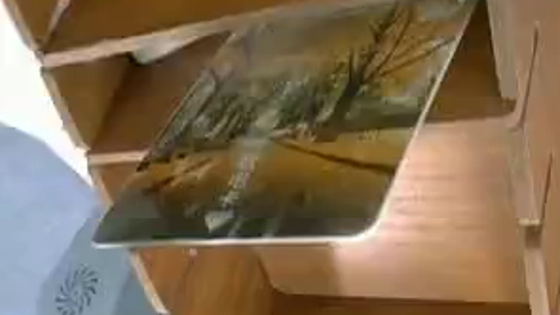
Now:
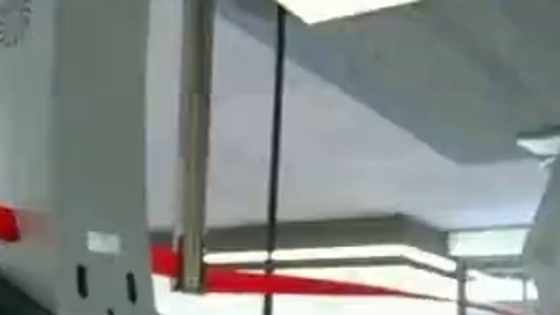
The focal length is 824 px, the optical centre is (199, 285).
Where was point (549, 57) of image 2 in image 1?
out of view
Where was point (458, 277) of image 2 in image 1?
out of view
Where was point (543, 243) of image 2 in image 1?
out of view
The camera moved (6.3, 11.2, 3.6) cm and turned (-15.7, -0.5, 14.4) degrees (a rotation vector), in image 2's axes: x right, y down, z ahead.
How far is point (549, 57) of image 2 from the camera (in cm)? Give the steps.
Match in image 1: out of view, so can't triangulate
Depth: about 269.8 cm
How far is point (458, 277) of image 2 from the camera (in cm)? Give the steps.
Match in image 1: out of view, so can't triangulate
Depth: about 509.9 cm
